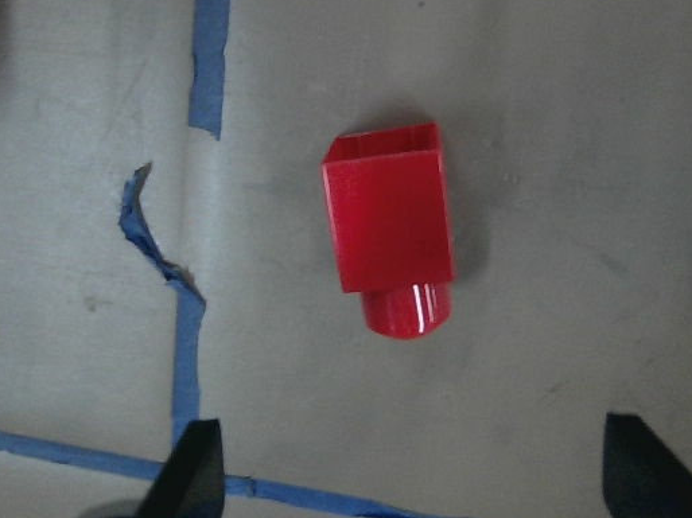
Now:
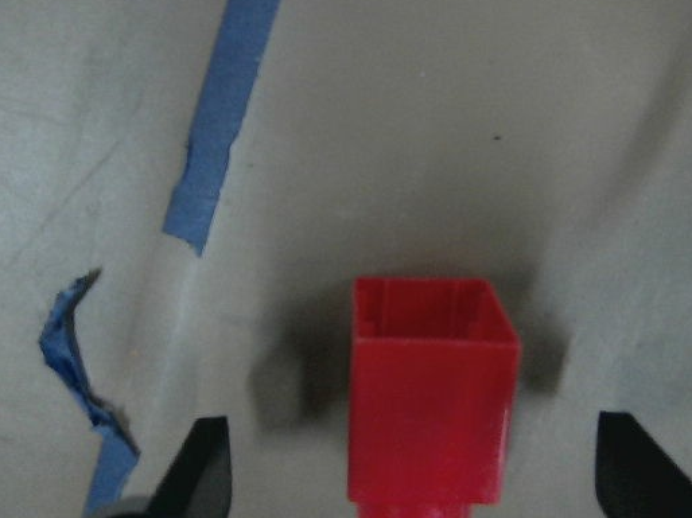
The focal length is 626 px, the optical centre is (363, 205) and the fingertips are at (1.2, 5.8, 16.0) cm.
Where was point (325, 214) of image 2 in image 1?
[302, 91]
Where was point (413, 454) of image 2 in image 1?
[384, 247]
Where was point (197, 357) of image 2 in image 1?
[232, 219]
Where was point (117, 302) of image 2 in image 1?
[168, 185]
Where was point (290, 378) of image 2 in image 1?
[304, 225]
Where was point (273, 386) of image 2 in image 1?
[294, 234]
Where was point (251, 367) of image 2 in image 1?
[273, 222]
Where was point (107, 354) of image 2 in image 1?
[168, 226]
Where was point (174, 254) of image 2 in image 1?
[200, 142]
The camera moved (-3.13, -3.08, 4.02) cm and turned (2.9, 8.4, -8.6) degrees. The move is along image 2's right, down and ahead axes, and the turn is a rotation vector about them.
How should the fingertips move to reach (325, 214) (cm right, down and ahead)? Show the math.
Same point in image 1: (302, 91)
Lens distortion: small
With the camera's turn undone = (302, 91) rotated by (-2.9, -8.4, 8.6) degrees = (224, 106)
Parallax in y = 106 − 214 = -108 px
Pixels from centre = 106 − 205 = -99 px
Depth = (focal length × move down − pixels from centre × move ahead) / parallax = (626 × (-3.08) − (-99) × 4.02) / (-108) = (-1928.08 − (-397.98)) / (-108) = -1530.1 / (-108) = 14.2 cm
Right of the camera = (x − centre x) × depth / focal length = (325 − 363) × 14.2 / 626 = -0.9 cm
Down from the camera = (y − centre y) × depth / focal length = (214 − 205) × 14.2 / 626 = 0.2 cm
Offset = (right, down, depth) − fingertips = (-0.9, 0.2, 14.2) − (1.2, 5.8, 16.0) = (-2.1, -5.6, -1.8) cm
Between the fingers? no
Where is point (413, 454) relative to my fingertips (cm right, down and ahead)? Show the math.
Same point in image 1: (384, 247)
Lens distortion: small
With the camera's turn undone = (384, 247) rotated by (-2.9, -8.4, 8.6) degrees = (283, 275)
Parallax in y = 275 − 454 = -179 px
Pixels from centre = 275 − 205 = 70 px
Depth = (focal length × move down − pixels from centre × move ahead) / parallax = (626 × (-3.08) − 70 × 4.02) / (-179) = (-1928.08 − 281.4) / (-179) = -2209.48 / (-179) = 12.3 cm
Right of the camera = (x − centre x) × depth / focal length = (413 − 363) × 12.3 / 626 = 1.0 cm
Down from the camera = (y − centre y) × depth / focal length = (454 − 205) × 12.3 / 626 = 4.9 cm
Offset = (right, down, depth) − fingertips = (1.0, 4.9, 12.3) − (1.2, 5.8, 16.0) = (-0.2, -0.9, -3.7) cm
Between the fingers? maybe
